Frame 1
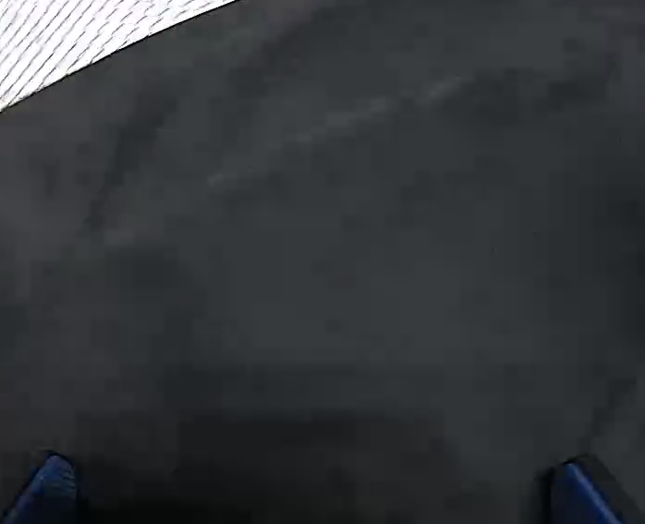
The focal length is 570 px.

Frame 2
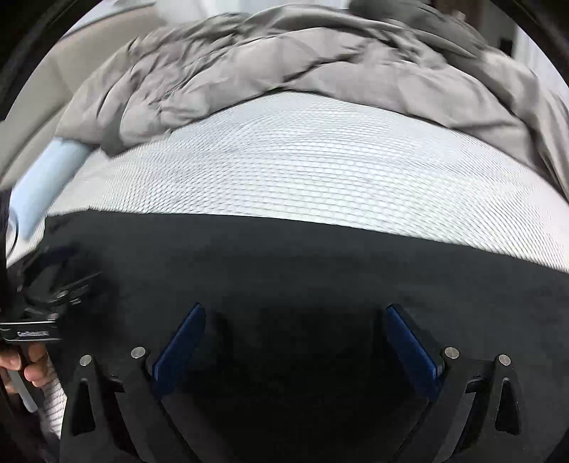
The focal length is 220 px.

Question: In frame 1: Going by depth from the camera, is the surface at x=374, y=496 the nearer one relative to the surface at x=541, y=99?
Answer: Yes.

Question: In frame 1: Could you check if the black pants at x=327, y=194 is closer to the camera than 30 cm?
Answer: Yes.

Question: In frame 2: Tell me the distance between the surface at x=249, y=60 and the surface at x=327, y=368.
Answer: approx 50.7 cm

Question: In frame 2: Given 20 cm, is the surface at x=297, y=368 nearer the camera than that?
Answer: Yes.

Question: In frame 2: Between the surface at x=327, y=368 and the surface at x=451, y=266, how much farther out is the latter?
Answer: Depth difference is 2.8 cm.

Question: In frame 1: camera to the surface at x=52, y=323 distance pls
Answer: That's 15.0 cm.

